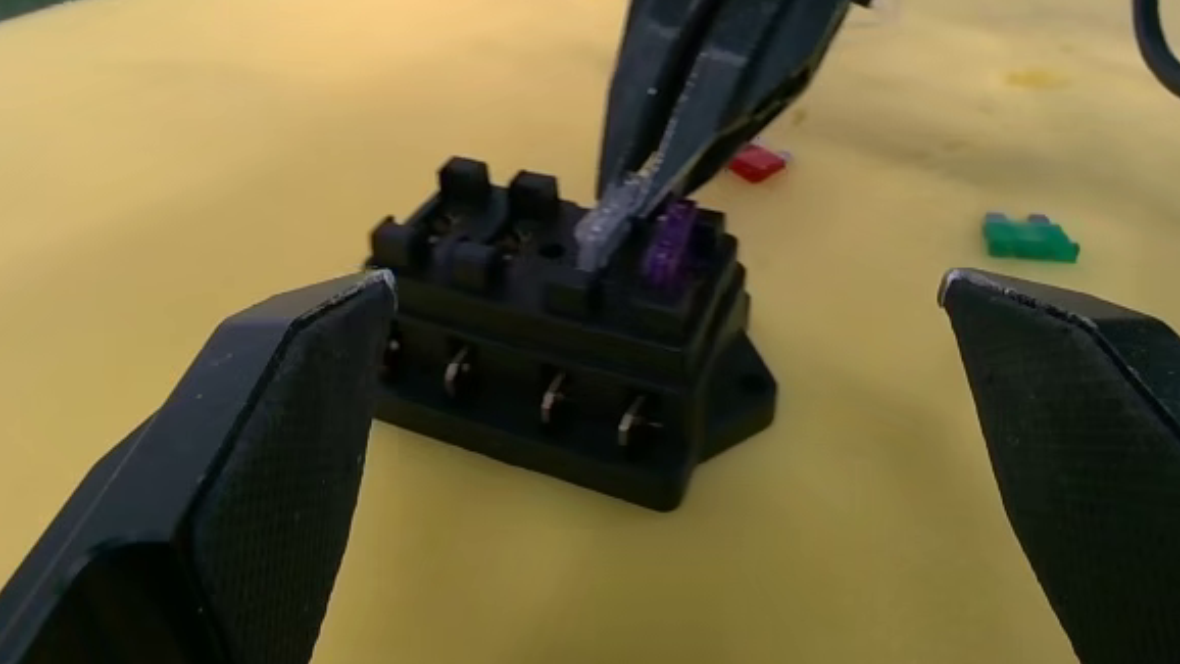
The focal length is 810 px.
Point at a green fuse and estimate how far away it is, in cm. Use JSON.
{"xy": [1027, 238], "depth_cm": 18.2}
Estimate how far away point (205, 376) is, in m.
0.069
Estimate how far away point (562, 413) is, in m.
0.136
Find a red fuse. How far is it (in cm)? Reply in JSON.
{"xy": [758, 164], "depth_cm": 21.3}
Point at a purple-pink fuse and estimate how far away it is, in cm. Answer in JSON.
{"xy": [670, 242], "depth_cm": 13.2}
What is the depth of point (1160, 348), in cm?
7.1
